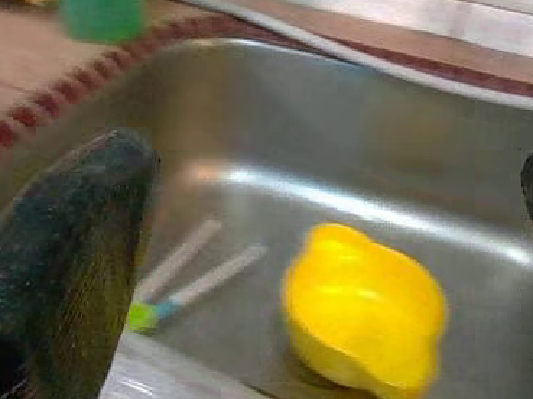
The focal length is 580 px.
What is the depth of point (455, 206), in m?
0.50
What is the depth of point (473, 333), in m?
0.43
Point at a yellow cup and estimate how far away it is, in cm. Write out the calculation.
Location: (363, 308)
Edge pixels: (332, 380), (397, 251)
Apparent span = sqrt((397 - 332)^2 + (380 - 251)^2) = 144 px
Actual span: about 10.4 cm
Depth = focal length * actual span / apparent span = 580 * 10.4 / 144 = 41.9 cm
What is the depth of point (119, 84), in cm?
42.0
